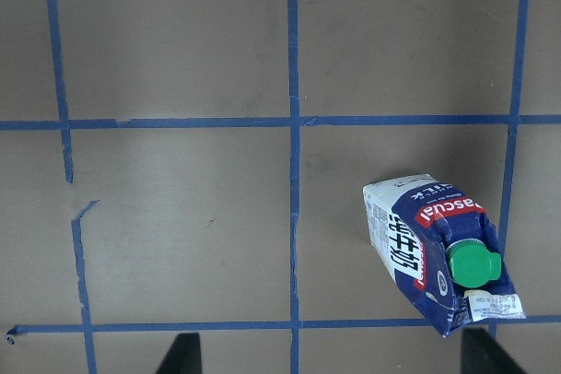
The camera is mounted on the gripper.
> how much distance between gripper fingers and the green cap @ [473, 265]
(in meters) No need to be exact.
0.17 m
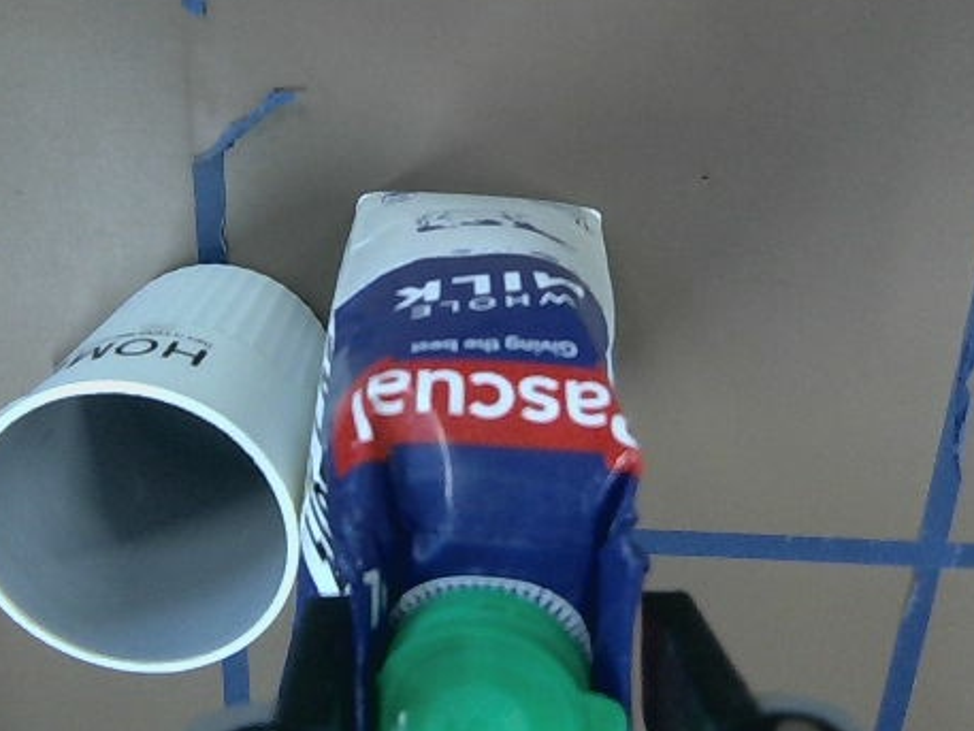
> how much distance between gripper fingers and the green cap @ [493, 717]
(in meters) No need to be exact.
0.02 m
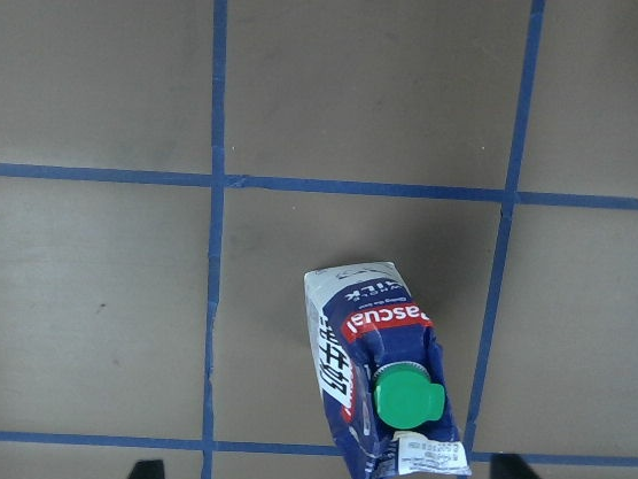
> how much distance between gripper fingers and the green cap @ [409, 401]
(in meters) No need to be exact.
0.12 m
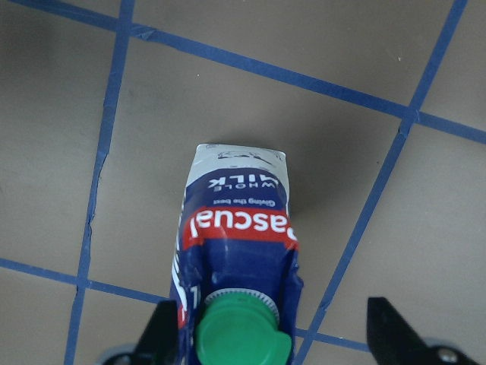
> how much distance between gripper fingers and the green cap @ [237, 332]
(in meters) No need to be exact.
0.04 m
